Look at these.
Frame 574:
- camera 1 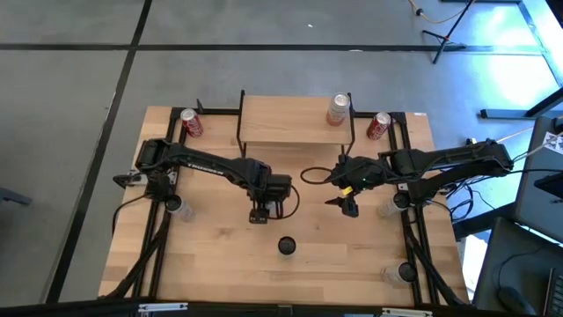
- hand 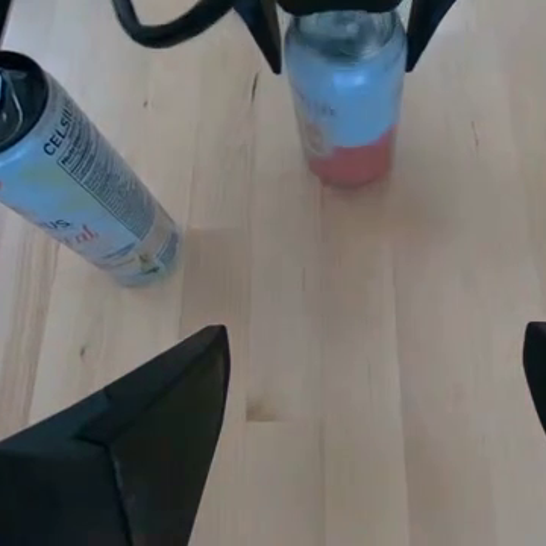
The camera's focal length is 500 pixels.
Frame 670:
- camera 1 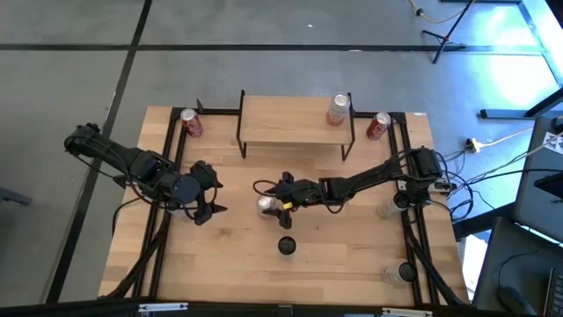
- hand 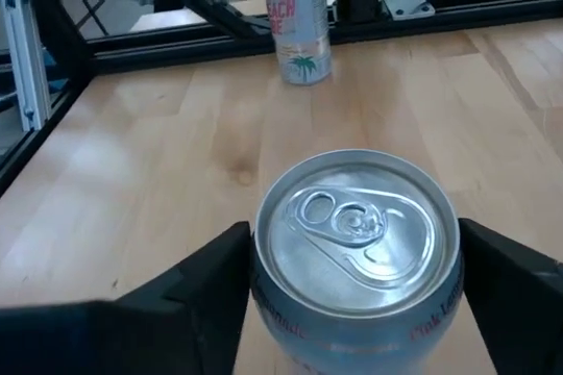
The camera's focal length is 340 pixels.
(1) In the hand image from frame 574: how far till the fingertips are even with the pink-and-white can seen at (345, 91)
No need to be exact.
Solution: Approximately 17 cm.
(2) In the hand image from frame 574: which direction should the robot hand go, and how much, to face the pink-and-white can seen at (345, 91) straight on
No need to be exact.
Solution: Left by 0 cm, up by 5 cm.
